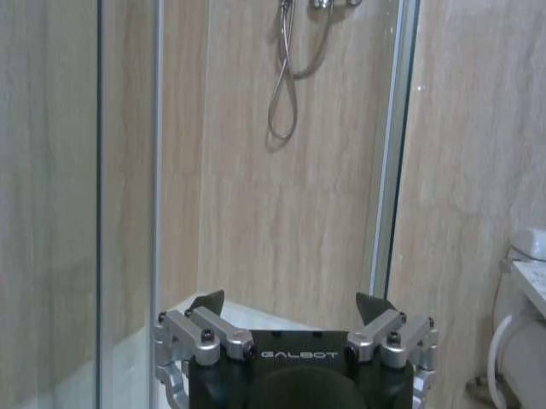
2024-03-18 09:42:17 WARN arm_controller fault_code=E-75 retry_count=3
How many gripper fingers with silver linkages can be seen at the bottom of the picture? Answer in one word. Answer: Two
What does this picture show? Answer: A black and silver robot gripper points toward a glass shower enclosure with beige, wood-patterned walls and a hanging shower hose, with part of a white fixture at the right edge.
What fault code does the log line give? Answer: The log line gives the fault code E-75.
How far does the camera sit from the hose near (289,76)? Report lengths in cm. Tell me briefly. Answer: It's 114.7 centimetres away.
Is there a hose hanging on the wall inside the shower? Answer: Yes, a looped metallic hose hangs against the shower wall.
